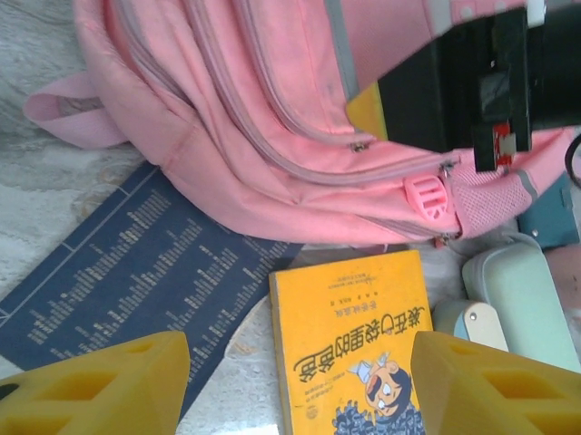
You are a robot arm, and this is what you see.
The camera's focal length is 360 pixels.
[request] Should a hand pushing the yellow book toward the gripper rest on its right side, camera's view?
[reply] Yes.
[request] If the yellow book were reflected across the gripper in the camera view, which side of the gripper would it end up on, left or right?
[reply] Left.
